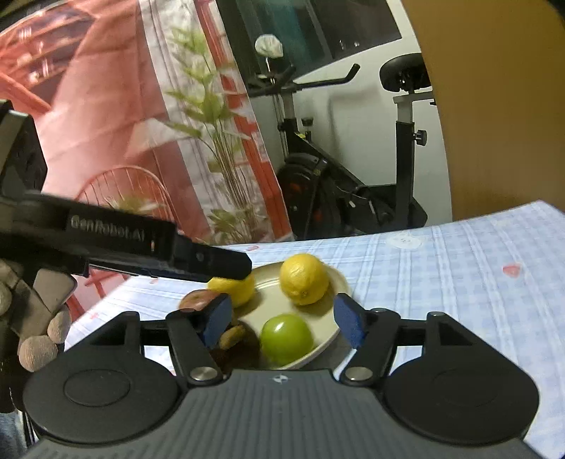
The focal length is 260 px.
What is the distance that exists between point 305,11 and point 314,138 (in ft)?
2.729

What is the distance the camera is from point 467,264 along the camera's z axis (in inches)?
9.85

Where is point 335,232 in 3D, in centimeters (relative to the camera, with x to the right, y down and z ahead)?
(26.3, 0.4, 123.6)

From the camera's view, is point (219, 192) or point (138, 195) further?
point (219, 192)

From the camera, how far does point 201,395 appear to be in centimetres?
4.8

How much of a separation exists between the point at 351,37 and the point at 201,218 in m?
1.167

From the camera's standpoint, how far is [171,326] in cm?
8.0

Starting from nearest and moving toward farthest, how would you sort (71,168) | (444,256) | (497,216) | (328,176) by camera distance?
(444,256) < (497,216) < (71,168) < (328,176)

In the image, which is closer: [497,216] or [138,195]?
[497,216]

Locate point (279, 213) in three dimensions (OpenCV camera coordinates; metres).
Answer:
(-0.004, -0.088, 1.248)

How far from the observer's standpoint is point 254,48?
4.818ft

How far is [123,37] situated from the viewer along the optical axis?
70.6 cm

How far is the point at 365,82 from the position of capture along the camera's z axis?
1.022 metres

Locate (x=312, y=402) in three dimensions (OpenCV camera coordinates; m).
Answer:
(0.007, 0.036, 0.047)

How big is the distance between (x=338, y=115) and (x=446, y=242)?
111.9 cm

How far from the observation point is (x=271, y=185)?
3.955 feet

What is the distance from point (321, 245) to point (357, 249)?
0.070 m

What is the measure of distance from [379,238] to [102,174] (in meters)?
0.918

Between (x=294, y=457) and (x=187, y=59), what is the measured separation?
48.24 inches

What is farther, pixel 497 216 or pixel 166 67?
pixel 166 67

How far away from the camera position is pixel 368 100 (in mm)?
1065

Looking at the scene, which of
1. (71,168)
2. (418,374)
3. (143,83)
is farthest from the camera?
(143,83)

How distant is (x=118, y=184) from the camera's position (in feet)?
2.715
